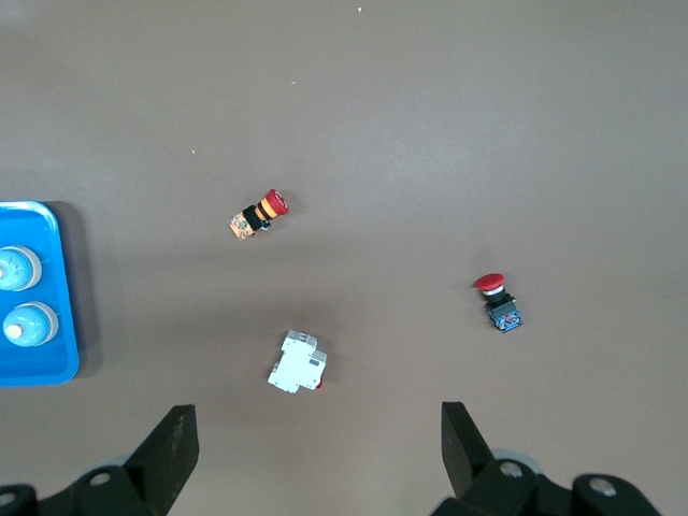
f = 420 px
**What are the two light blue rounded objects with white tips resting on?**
They are resting on a blue tray at the left edge of the photo.

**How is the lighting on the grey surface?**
Fairly even, with soft shadows

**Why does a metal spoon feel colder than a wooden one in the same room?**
Metal conducts heat away from your hand faster than wood does.

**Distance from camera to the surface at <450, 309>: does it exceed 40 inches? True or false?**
False

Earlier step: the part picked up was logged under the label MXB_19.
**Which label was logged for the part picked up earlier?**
The part picked up earlier was logged under the label MXB_19.

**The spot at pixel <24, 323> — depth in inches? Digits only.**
22.0

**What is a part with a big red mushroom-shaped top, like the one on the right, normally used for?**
Emergency stopping of a machine

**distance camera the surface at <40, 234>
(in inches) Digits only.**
23.2

